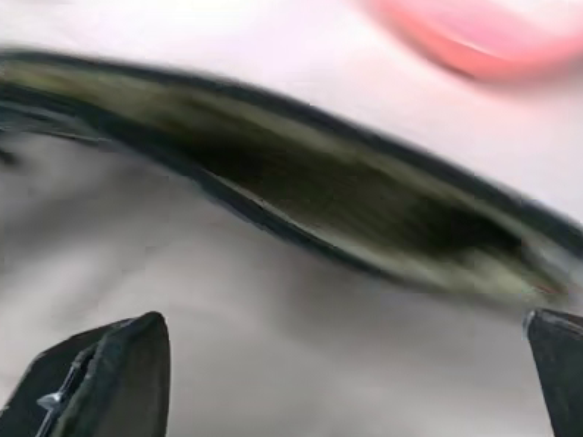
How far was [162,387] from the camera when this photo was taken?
0.091 meters

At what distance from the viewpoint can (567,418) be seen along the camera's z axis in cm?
8.5

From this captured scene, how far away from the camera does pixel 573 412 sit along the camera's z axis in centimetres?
8.4

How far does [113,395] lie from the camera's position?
0.068 meters

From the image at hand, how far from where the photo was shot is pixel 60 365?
7.1 cm

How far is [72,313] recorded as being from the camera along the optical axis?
0.673ft

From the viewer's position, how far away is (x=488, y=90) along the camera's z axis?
35.4cm
